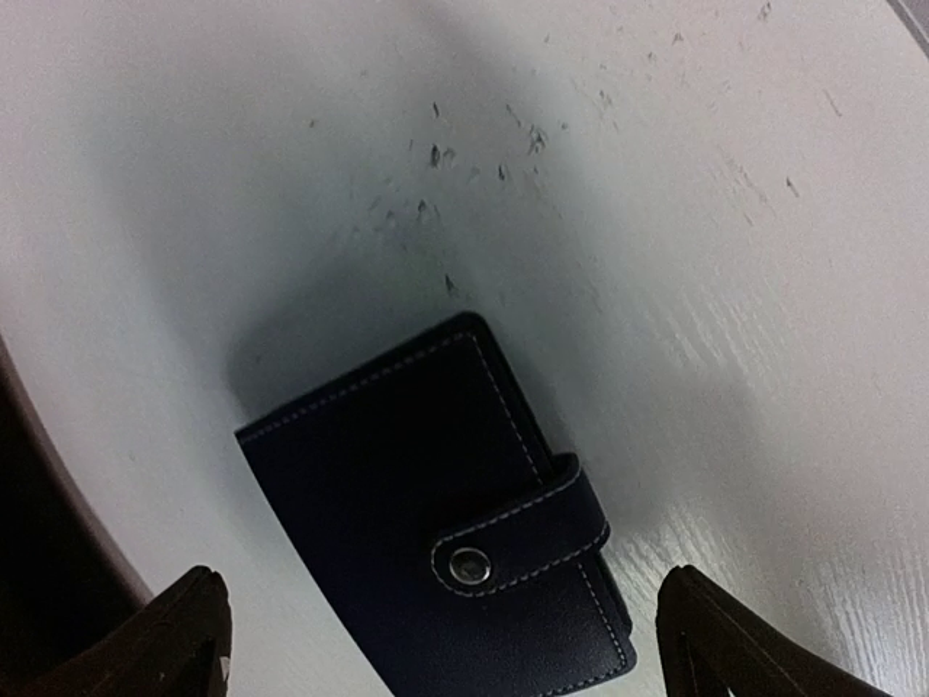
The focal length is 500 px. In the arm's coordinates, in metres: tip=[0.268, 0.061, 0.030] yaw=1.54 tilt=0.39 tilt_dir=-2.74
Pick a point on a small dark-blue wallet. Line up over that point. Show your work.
Small dark-blue wallet: pixel (450, 537)
Going straight down, the gripper lands at: (475, 562)
Error right in the picture ≈ -0.006 m
Error up in the picture ≈ 0.006 m
Picture right, in the arm's axes = (cos(yaw), sin(yaw)) = (cos(1.54), sin(1.54)) = (0.031, 1.000)
Picture up, in the arm's axes = (-sin(yaw), cos(yaw)) = (-1.000, 0.031)
Move = error right · picture right + error up · picture up = -0.006 · (0.031, 1.000) + 0.006 · (-1.000, 0.031) = (-0.006, -0.006) m
Target = tip + move = (0.268, 0.061) + (-0.006, -0.006) = (0.262, 0.055) m
Distance to move = √((-0.006)² + (-0.006)²) = 0.008 m
Lined up already (within 0.02 m)? 0.008 < 0.02, so yes
